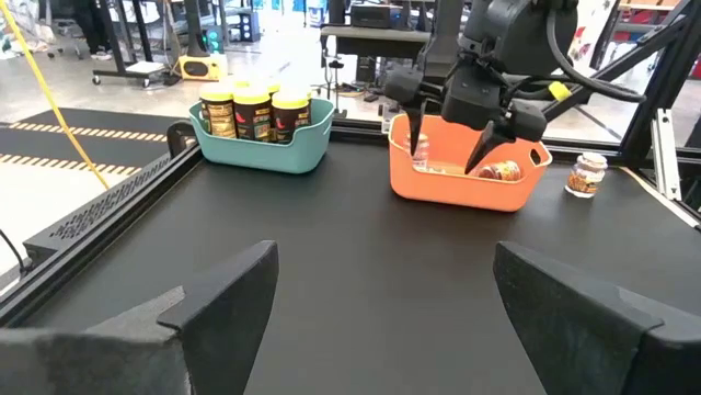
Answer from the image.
At its longest, the jar located at (x=585, y=177) measures roughly 6 centimetres.
The actual distance between the orange tray located at (x=461, y=190) and the jar located at (x=585, y=177) is close to 20 centimetres.
The photo places the orange tray located at (x=461, y=190) at a depth of 46 centimetres.
